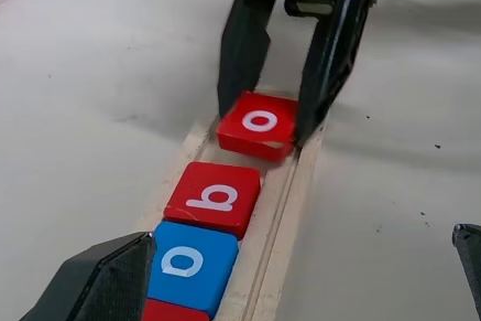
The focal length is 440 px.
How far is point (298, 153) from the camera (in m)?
0.188
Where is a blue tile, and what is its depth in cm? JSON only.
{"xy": [193, 263], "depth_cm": 14.7}
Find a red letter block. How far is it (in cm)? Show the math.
Pixel: (215, 196)
Endpoints: (178, 185), (253, 205)
Size in the image = sqrt((253 - 178)^2 + (205 - 185)^2) = 78 px
Real size: about 3.1 cm
Distance = focal length * real size / size in the image = 440 * 3.1 / 78 = 17.5 cm
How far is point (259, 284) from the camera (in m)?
0.146
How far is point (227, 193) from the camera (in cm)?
16.7
